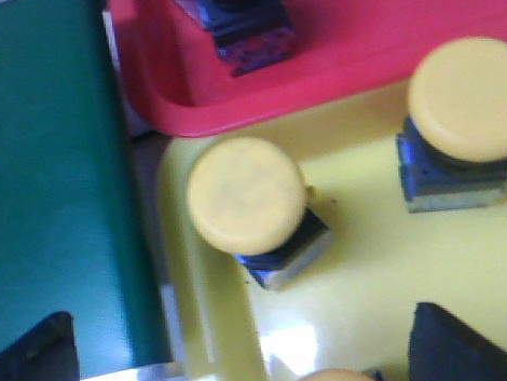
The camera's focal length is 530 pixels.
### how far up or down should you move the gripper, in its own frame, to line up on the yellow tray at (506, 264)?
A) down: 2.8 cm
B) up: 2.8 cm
A

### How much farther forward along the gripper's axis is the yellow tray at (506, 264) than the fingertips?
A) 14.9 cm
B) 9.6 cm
B

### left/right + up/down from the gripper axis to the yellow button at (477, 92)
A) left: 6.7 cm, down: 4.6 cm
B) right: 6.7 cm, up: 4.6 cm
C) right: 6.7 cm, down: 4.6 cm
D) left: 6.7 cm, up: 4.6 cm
B

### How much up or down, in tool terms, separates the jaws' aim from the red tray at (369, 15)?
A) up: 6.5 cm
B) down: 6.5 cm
A

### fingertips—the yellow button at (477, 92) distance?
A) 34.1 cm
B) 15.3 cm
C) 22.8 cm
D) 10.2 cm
D

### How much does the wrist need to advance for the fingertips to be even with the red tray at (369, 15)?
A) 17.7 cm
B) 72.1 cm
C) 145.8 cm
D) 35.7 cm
A

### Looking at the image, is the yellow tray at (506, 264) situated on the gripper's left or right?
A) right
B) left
A

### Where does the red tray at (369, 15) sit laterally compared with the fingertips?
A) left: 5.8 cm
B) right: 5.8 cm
B

